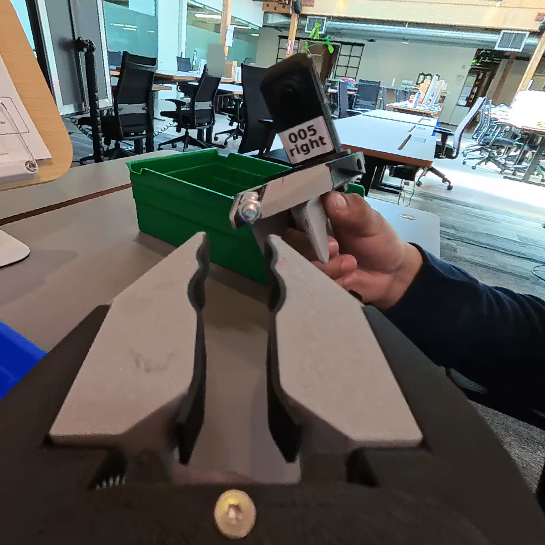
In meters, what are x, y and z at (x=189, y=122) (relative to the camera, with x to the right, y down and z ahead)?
(-0.961, -1.692, 3.831)

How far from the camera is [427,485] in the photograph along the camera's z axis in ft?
0.197

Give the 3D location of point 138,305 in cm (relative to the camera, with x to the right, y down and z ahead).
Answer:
(-3.7, 0.8, 9.1)

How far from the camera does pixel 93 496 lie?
0.162ft

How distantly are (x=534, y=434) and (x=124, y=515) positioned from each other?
173.8 centimetres

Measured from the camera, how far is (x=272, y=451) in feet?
0.828

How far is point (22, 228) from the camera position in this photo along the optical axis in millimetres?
463

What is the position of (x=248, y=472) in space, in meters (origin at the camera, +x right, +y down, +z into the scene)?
(-0.019, 0.133, 0.236)

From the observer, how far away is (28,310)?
32.7 centimetres

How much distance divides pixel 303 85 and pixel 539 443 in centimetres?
159.8

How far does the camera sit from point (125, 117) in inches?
113.64

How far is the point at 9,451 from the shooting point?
57 mm

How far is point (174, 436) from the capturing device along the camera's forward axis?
0.230 feet

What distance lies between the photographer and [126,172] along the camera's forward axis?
2.492 feet

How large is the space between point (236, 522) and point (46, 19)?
102.2 cm
